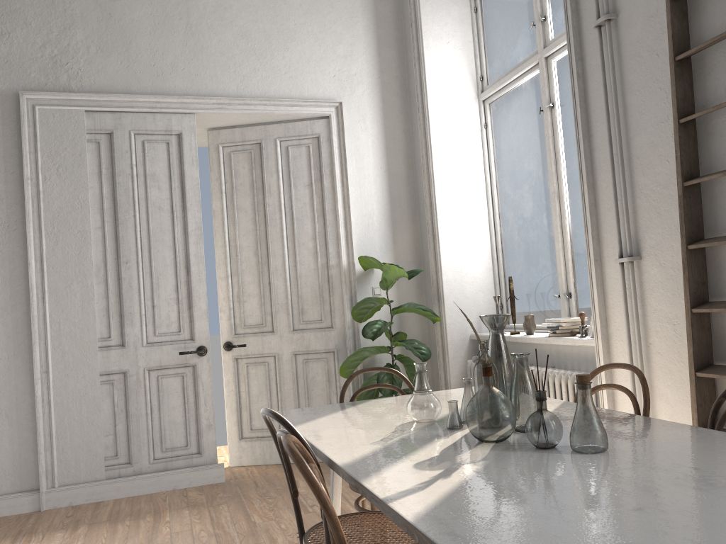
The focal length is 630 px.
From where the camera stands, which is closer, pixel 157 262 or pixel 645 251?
pixel 645 251

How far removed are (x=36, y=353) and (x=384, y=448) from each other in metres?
3.34

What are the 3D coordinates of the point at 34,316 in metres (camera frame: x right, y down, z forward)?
(-2.29, 0.28, 4.38)

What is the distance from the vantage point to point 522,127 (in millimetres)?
4691

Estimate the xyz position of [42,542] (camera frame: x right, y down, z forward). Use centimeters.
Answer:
(-186, 155, 366)

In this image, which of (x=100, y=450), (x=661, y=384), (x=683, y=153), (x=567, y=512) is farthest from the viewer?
(x=100, y=450)

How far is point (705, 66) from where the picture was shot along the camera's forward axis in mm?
2531

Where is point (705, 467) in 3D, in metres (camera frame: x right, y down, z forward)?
(0.82, 0.46, 1.51)

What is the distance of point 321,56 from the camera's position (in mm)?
5193

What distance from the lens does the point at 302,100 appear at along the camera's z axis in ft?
16.6

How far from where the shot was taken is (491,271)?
5.13m

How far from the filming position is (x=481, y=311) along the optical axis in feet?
16.7

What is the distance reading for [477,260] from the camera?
5094mm

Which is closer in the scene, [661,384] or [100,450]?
[661,384]

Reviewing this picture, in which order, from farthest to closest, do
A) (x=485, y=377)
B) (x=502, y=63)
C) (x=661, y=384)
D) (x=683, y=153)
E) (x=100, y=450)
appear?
(x=502, y=63), (x=100, y=450), (x=661, y=384), (x=683, y=153), (x=485, y=377)

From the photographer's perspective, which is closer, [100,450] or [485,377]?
[485,377]

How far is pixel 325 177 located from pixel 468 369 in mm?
1931

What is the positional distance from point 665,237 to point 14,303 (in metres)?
4.10

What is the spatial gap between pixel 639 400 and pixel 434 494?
1916 mm

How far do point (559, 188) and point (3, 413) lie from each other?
4.10 metres

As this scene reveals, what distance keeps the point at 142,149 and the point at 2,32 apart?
122 centimetres

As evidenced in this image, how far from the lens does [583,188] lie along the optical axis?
3282 mm

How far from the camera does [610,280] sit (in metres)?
3.14
